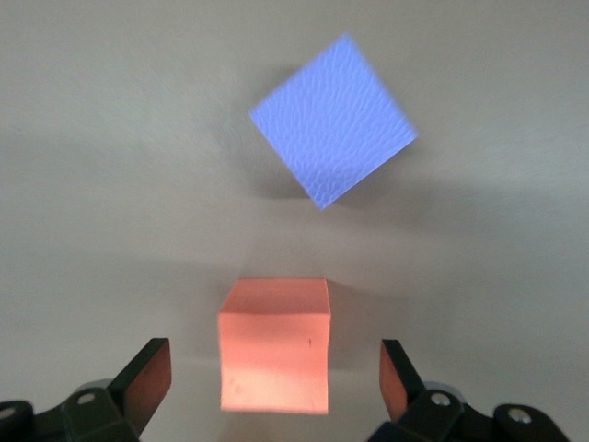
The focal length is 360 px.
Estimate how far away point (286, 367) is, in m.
0.207
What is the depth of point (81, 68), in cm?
22.6
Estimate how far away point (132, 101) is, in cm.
23.0
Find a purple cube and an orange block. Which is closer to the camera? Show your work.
Purple cube: pixel (332, 121), depth ≈ 17.5 cm
Orange block: pixel (275, 345), depth ≈ 20.5 cm
Comparison: 17.5 < 20.5
Answer: purple cube
